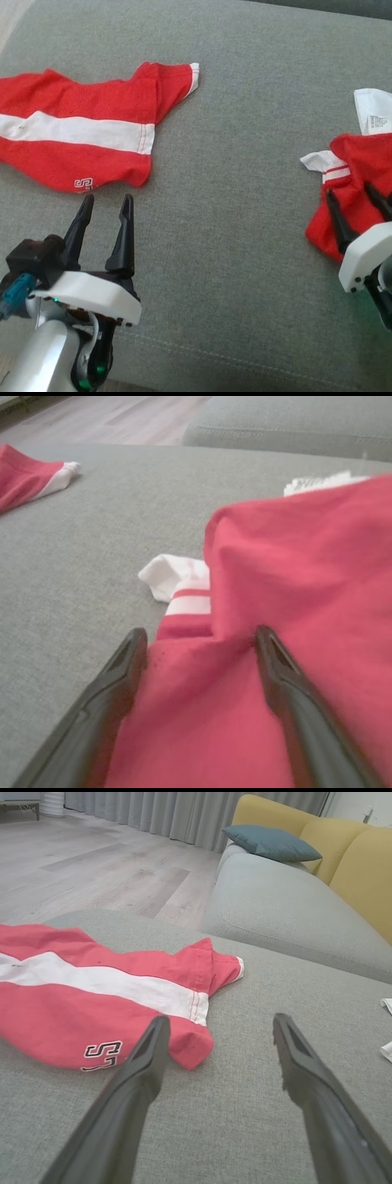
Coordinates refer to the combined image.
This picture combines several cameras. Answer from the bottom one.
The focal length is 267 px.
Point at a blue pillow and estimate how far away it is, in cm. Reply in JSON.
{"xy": [271, 842], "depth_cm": 152.6}
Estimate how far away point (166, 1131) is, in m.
0.176
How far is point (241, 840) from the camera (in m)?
1.600
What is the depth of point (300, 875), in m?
1.278
